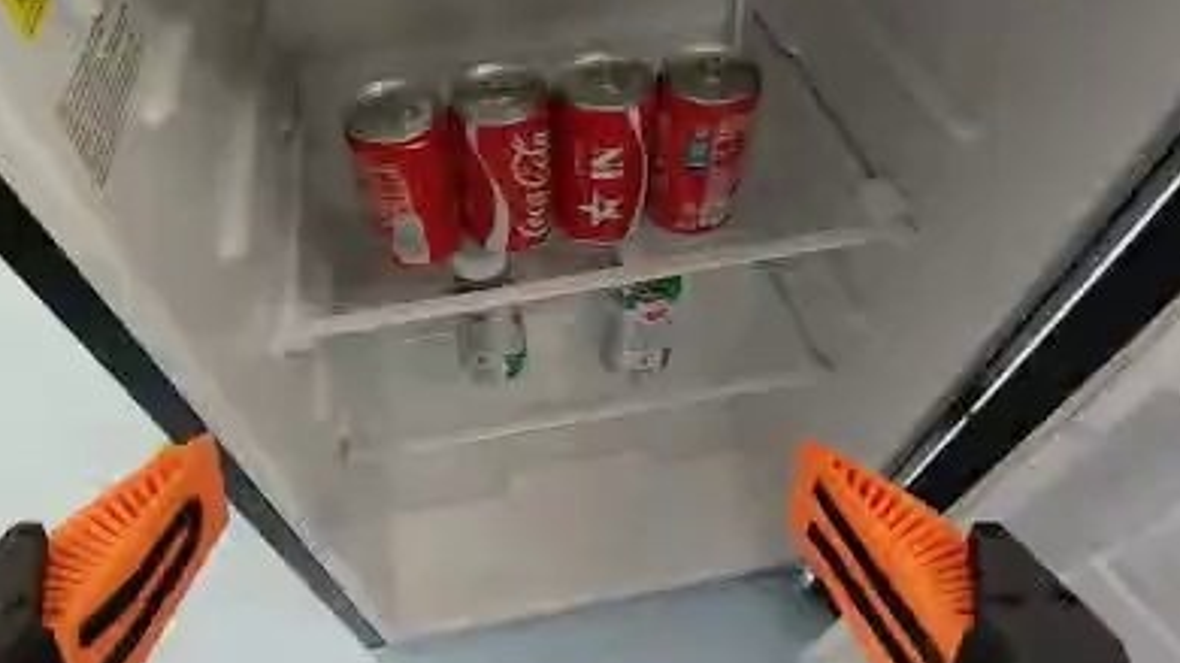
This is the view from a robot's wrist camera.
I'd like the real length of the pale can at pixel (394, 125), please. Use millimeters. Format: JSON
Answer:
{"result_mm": 110}
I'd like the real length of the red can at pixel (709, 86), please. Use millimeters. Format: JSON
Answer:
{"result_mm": 105}
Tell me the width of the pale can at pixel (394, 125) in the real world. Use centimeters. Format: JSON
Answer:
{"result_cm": 5.3}
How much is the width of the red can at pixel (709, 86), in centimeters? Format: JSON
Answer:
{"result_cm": 4.8}
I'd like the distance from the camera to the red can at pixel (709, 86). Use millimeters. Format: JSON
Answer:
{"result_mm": 387}
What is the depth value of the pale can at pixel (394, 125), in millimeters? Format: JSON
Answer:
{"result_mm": 382}
